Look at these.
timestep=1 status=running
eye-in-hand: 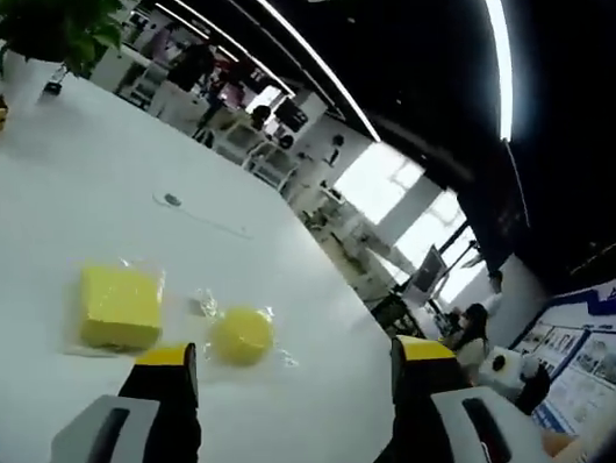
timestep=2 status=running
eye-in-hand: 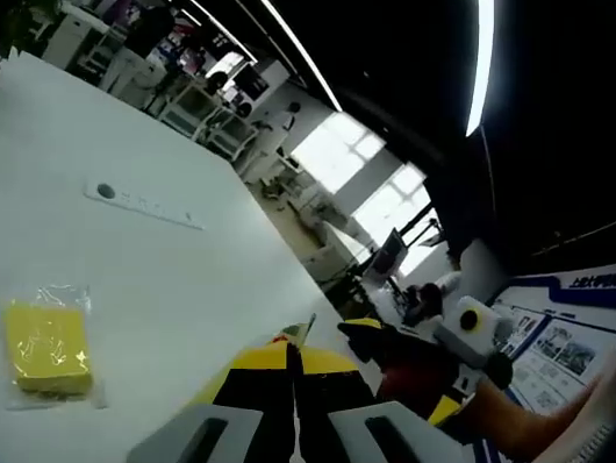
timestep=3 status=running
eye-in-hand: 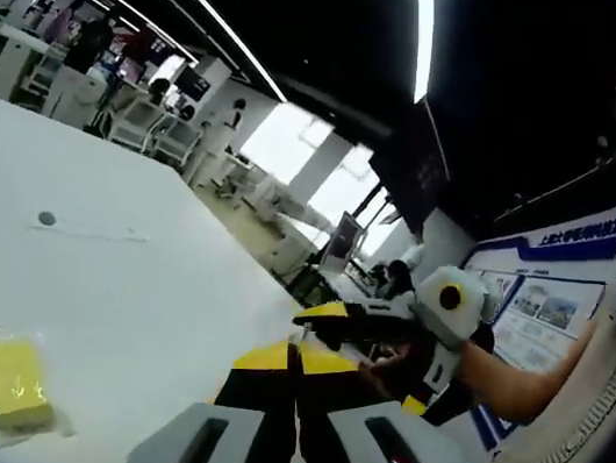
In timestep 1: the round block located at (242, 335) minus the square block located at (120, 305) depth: 10.6 centimeters
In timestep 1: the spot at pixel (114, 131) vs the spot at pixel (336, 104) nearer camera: the spot at pixel (114, 131)
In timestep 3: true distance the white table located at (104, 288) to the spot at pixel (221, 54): 652.1 centimeters
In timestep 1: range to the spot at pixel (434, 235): 449.9 centimeters
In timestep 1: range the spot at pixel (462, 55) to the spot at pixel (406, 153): 371.0 centimeters
